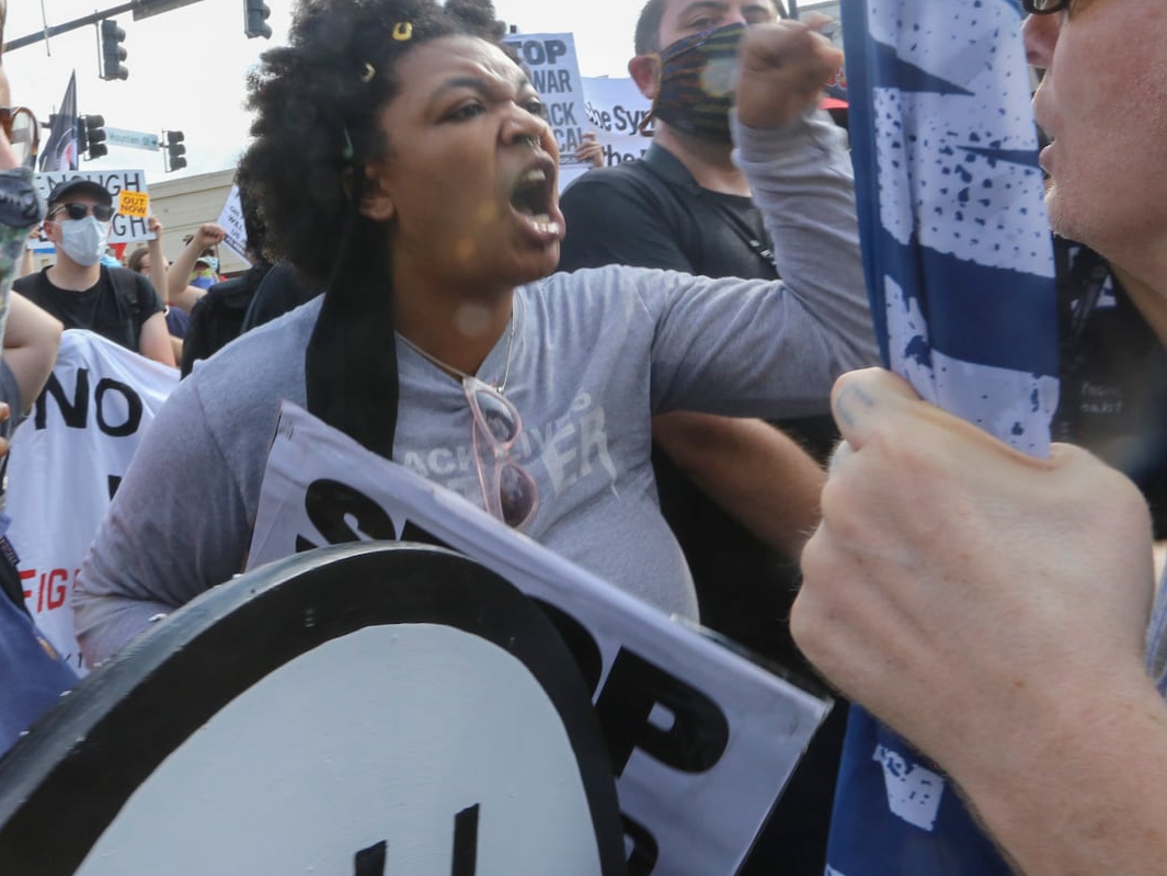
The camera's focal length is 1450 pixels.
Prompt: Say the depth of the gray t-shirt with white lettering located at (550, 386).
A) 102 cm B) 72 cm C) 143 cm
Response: C

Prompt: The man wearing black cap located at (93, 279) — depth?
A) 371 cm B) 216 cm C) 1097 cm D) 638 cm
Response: A

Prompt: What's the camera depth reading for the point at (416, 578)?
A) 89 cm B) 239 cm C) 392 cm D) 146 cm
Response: A

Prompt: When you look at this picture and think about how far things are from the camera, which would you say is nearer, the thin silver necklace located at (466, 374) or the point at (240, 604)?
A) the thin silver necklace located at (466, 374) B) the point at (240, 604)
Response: B

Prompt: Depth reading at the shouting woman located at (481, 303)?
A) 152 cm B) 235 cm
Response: A

